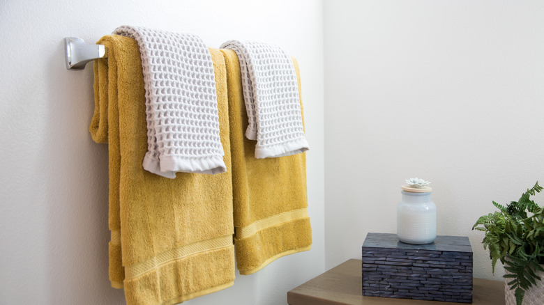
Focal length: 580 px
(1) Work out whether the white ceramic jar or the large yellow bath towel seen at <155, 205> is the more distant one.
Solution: the white ceramic jar
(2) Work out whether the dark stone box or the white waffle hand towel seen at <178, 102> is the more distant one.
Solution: the dark stone box
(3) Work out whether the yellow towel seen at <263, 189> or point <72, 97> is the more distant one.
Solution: the yellow towel seen at <263, 189>
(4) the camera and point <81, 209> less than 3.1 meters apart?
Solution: yes
